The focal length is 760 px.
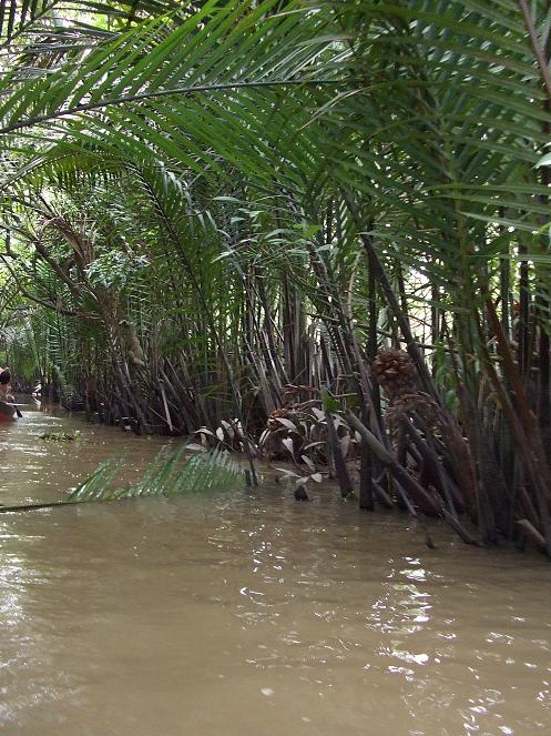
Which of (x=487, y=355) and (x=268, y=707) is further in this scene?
(x=487, y=355)

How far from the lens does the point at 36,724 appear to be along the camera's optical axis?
1.34m

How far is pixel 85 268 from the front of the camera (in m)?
7.48

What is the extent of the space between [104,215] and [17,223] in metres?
3.15

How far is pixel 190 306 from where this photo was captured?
4223 millimetres

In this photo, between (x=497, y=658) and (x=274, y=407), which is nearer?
(x=497, y=658)

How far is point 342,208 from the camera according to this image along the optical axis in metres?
3.15

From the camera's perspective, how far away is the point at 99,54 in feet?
5.88

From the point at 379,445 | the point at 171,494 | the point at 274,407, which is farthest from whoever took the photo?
the point at 274,407

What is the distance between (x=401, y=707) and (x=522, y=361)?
59.5 inches

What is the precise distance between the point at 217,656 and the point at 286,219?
2419 millimetres

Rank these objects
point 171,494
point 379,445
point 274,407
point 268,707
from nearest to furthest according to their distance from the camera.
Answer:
point 268,707 → point 379,445 → point 171,494 → point 274,407

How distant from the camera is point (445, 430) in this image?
2860 mm

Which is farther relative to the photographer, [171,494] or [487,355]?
[171,494]

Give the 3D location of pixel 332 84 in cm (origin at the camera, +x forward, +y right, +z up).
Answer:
(181, 13, 67)

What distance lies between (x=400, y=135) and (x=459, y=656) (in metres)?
1.22

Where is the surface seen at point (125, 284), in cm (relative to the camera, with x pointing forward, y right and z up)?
(614, -121, 67)

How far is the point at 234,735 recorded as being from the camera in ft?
4.37

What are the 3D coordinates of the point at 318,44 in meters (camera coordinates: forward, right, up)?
(1.81, 0.10, 0.76)

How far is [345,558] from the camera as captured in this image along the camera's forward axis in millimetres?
2698

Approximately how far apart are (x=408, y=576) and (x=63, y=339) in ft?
35.4

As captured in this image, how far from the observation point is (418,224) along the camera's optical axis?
2.46 m

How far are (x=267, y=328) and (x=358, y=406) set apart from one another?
1.49 meters
